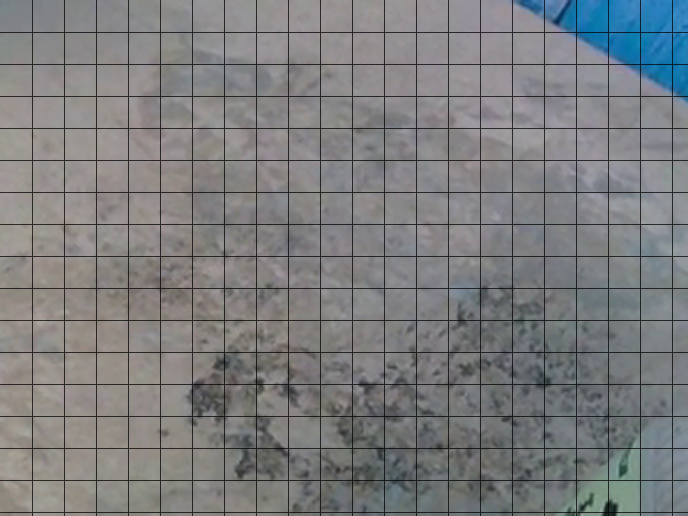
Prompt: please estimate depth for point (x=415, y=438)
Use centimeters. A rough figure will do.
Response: 34 centimeters

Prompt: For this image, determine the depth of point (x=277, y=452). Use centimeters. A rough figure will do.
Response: 32 centimeters

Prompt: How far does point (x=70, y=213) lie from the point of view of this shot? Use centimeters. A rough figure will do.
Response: 35 centimeters

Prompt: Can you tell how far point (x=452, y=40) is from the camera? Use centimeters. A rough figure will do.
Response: 49 centimeters

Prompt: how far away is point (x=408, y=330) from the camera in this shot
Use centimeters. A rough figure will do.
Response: 36 centimeters

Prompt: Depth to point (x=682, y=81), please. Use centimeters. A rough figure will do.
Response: 52 centimeters

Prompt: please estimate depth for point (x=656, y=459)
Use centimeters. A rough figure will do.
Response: 21 centimeters

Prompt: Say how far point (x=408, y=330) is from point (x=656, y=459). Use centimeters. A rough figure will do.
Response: 16 centimeters

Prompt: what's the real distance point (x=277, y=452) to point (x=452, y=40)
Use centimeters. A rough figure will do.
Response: 26 centimeters

